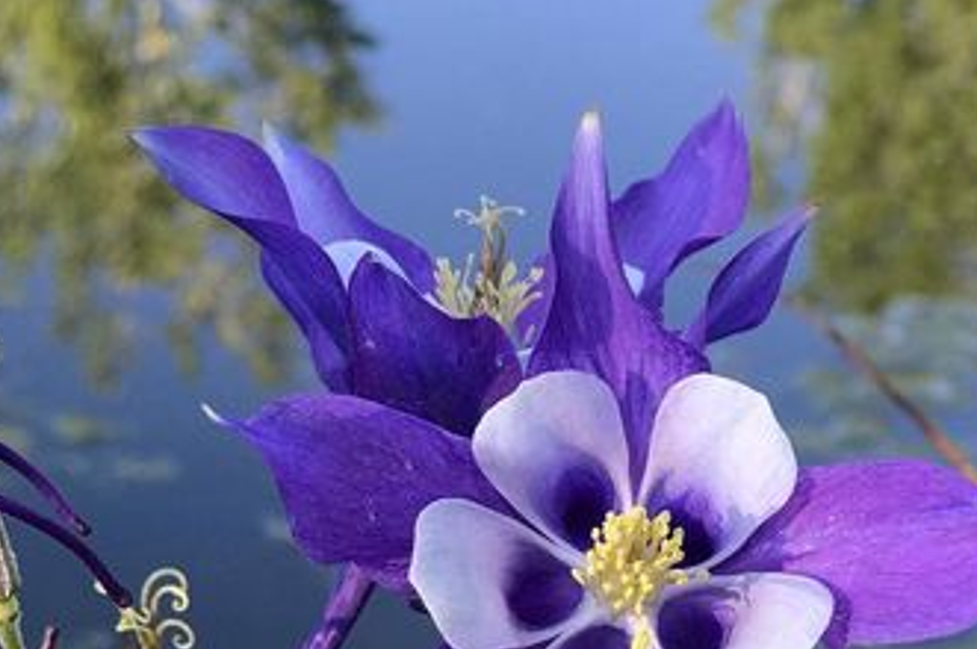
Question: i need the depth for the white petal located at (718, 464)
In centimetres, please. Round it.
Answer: 27 centimeters

